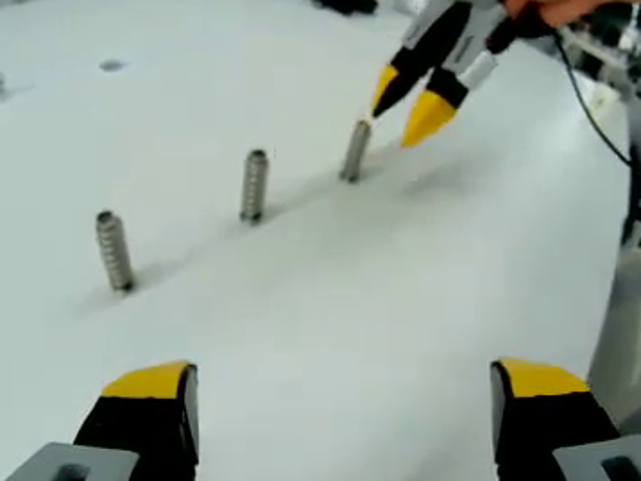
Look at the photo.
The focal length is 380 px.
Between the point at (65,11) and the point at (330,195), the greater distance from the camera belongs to the point at (65,11).
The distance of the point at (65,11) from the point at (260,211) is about seventy-one centimetres.
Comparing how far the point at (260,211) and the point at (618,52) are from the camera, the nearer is the point at (260,211).
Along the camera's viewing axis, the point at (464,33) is twenty-four centimetres out.
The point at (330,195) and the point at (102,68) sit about thirty-five centimetres from each other.
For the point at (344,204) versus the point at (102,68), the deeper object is the point at (102,68).
